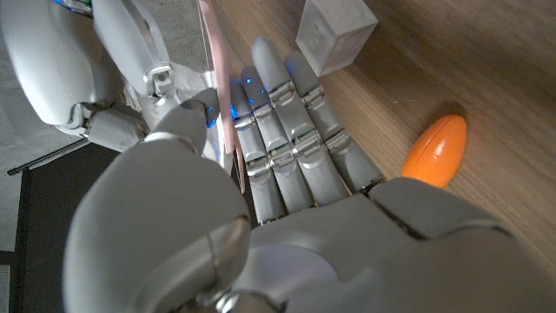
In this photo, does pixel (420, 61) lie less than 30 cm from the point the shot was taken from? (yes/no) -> yes
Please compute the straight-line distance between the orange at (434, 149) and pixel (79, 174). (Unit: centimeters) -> 107.6
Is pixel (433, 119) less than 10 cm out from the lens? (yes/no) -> no
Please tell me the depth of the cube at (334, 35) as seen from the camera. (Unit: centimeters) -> 18.3
